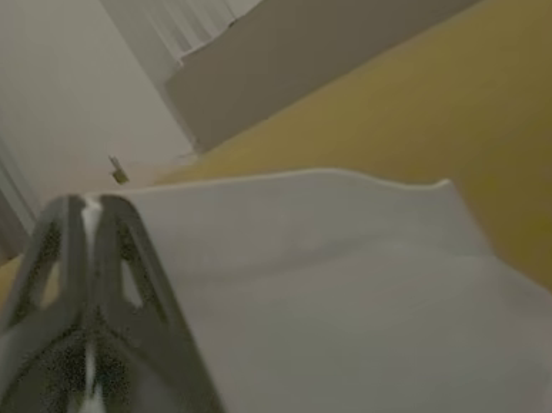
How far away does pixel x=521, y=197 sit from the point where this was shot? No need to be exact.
That's 83 cm.
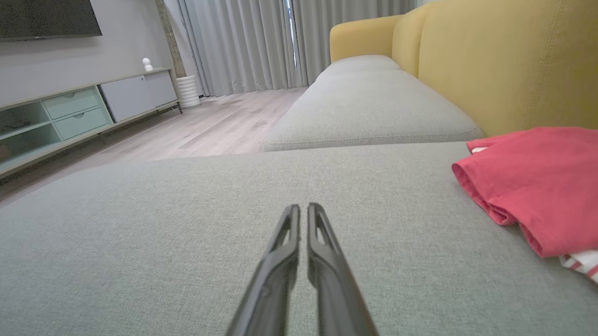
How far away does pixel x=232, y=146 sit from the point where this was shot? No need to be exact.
That's 178 cm.
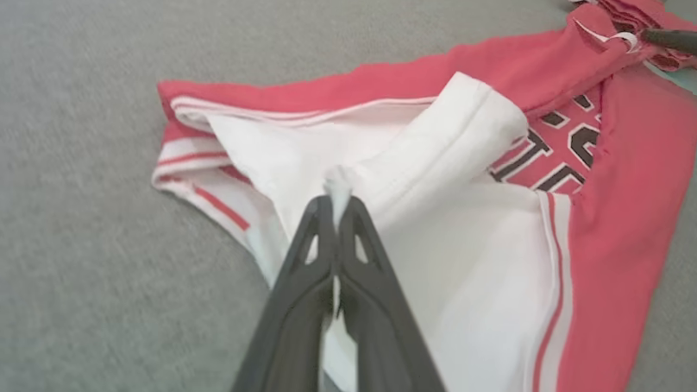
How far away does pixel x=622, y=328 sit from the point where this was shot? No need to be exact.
That's 18 cm.
